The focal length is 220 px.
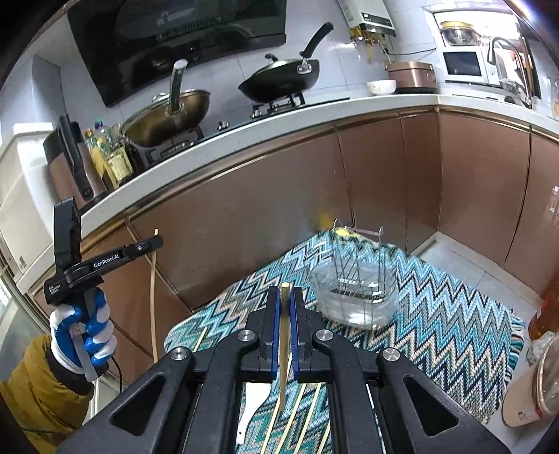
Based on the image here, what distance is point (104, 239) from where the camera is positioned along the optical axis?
37.6cm

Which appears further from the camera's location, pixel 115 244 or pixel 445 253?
pixel 445 253

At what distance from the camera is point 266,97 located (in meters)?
0.660

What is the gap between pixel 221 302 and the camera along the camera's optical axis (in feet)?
1.604

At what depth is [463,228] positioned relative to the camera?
803mm

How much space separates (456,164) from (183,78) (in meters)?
1.298

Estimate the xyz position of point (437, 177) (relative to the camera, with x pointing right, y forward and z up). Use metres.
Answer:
(0.716, 0.795, 0.284)

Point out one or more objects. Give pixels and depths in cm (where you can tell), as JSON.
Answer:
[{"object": "zigzag-patterned table", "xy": [454, 314], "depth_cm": 28.6}, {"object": "wire utensil rack", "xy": [355, 290]}]

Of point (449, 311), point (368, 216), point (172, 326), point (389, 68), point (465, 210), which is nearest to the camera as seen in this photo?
point (449, 311)

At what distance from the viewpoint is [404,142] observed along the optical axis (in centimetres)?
62.5

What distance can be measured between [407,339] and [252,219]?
1.407ft

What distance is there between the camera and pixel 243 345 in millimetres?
71

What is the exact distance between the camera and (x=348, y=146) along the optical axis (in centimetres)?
54.5

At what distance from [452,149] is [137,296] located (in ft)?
4.222

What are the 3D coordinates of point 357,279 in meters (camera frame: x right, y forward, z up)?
(0.112, 0.311, -0.064)

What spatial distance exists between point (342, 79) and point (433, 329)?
1.306 m

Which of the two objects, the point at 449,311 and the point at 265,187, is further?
the point at 265,187

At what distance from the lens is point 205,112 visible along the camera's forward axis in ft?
1.972
